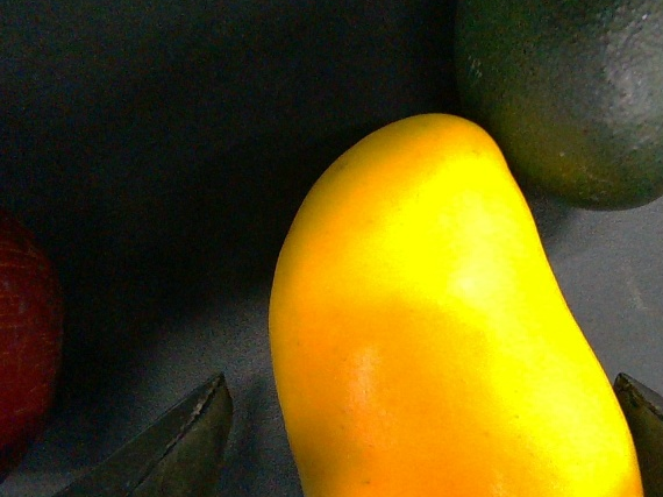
The red fruit at [23, 334] right of the gripper? Format: JSON
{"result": false}
From the fingertips, how far forward (along the gripper axis) is the dark green fruit at [593, 91] in m? Format: JSON
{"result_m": 0.012}
L/R offset to the yellow mango at [442, 369] from the tips in m? Format: JSON Positive means right.
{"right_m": 0.003}
Is the dark green fruit at [593, 91] within 0.039m of the gripper's line of approach? Format: JSON
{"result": false}
Need the vertical delta between the gripper's pointing axis and the red fruit at [23, 334] in gripper coordinates. In m, please. Format: JSON Use signs: + is down.
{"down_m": -0.018}
From this vantage point, how far off is the yellow mango at [442, 369] in m? Format: JSON
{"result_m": 0.072}
